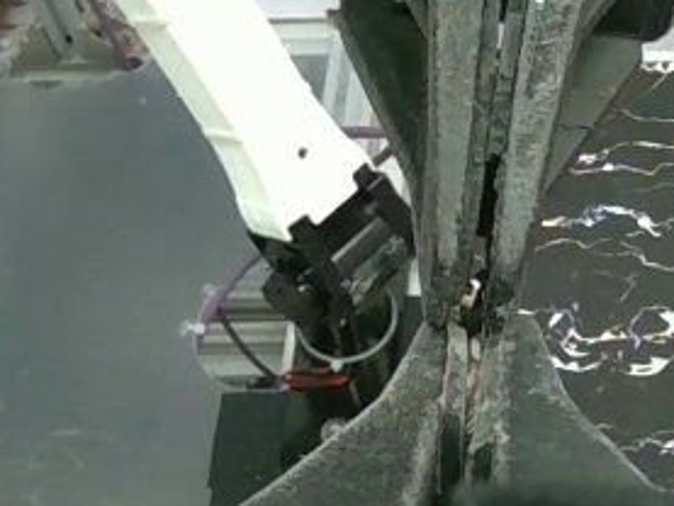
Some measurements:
Which of the spot at (88, 358) or the spot at (543, 86) is the shorter distance from the camera? Format: JSON Answer: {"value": "spot at (543, 86)"}
I want to know how far the spot at (125, 100) is from the camera. Use cm. Round it. Format: JSON Answer: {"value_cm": 88}
What's farther from the viewpoint: the spot at (91, 492) or the spot at (397, 57)? Format: JSON Answer: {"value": "spot at (91, 492)"}
From the viewpoint of this shot, is the spot at (130, 229) under 100 centimetres away? Format: JSON Answer: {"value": true}
How far does the spot at (139, 57) lie from the point of view of this shot? Use cm. Round it. Format: JSON Answer: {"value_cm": 91}
How far from the spot at (130, 229) is the spot at (88, 358)? Use cm. Round it. Format: JSON Answer: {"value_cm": 11}
